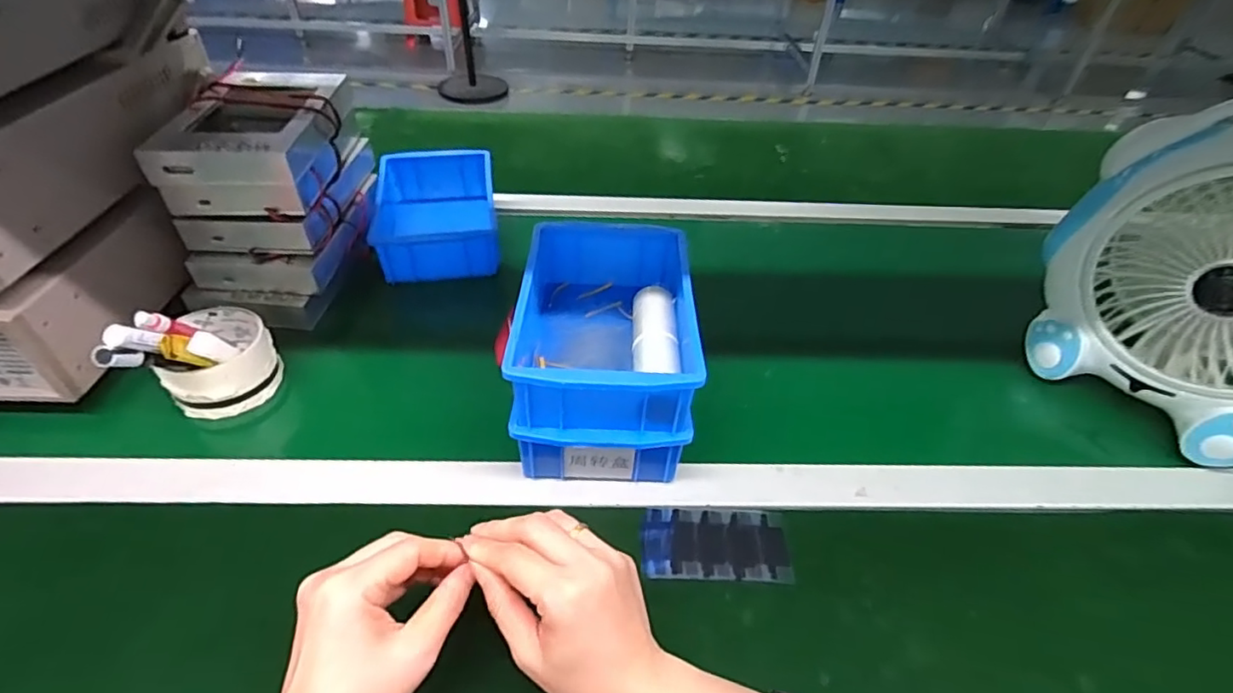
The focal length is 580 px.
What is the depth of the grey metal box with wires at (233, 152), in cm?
57.8
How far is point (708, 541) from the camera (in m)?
0.433
